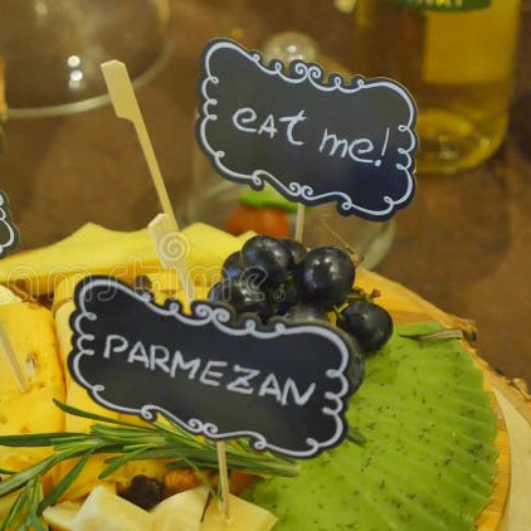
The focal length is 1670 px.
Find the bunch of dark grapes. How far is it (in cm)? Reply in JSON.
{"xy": [302, 292], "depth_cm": 56.9}
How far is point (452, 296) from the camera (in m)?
0.75
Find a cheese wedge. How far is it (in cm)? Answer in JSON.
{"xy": [37, 376], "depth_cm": 57.3}
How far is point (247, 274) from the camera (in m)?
0.56
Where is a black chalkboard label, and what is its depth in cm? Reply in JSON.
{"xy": [209, 369], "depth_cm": 48.9}
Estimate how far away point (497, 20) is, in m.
0.76
